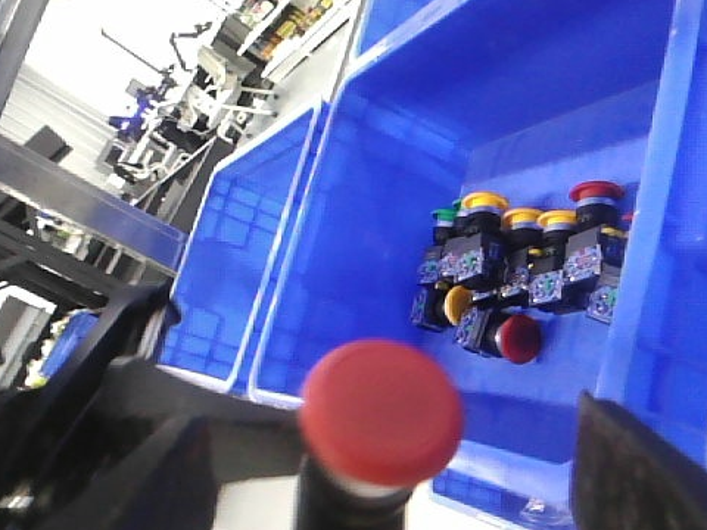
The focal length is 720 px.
Give the depth of pixel column 460, row 295 relative to the camera.
=> I'd say 63.7 centimetres.
I wonder if pixel column 586, row 411 is further away from the camera than pixel column 464, row 298.
=> Nope.
Quick check: how far is pixel column 299, row 498 from pixel column 528, row 337?
=> 40.3 centimetres
Quick check: how far is pixel column 464, row 298 from pixel column 348, row 122?
=> 20.6 centimetres
What is the depth value of pixel column 287, row 298?
=> Roughly 65.8 centimetres.
Is pixel column 299, row 498 further back in the scene than pixel column 348, row 122?
=> Nope.
I'd like to know the distance between pixel column 586, row 411 and pixel column 287, row 298.
=> Around 55.7 centimetres, point to point.
Along the viewing direction, how far away is pixel column 528, row 337?
=> 56.3 centimetres, roughly.
